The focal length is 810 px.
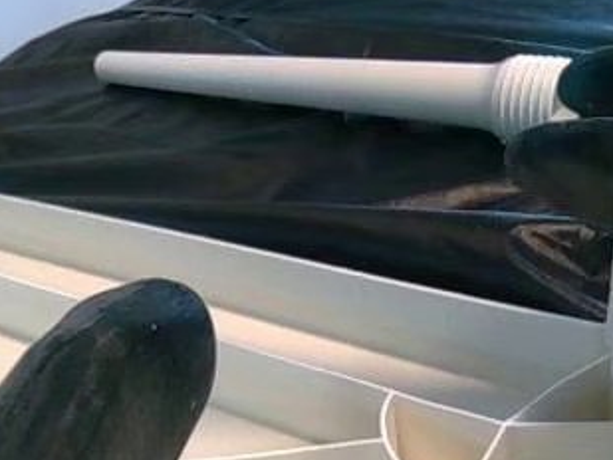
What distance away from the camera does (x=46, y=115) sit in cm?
62.1

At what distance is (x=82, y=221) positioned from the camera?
0.390 meters

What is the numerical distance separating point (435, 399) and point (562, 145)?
0.127 metres

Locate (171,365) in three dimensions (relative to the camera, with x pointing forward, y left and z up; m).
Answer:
(0.088, 0.015, -0.015)

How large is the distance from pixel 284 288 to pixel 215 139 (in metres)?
0.233

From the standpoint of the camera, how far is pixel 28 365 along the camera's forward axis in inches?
2.91

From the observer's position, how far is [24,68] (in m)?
0.720

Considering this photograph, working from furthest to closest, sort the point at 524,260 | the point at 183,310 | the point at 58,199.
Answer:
the point at 58,199 → the point at 524,260 → the point at 183,310

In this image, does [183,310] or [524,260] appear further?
[524,260]

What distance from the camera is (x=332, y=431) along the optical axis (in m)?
0.270

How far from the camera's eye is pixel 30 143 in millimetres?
559

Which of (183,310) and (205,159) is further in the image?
(205,159)

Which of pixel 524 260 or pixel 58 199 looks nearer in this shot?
pixel 524 260

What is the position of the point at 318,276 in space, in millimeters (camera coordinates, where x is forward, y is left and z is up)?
(325, -5, -19)

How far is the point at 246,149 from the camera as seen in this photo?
1.717 ft

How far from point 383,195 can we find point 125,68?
290 millimetres

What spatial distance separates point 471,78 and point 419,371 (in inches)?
9.00

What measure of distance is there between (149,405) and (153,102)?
0.556 meters

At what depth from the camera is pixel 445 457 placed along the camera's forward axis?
24.7 centimetres

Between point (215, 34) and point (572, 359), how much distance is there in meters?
0.517

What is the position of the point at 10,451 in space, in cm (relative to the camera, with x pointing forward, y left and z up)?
(6.4, 2.3, -1.7)

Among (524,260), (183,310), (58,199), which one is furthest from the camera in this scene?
(58,199)

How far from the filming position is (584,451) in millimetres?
231
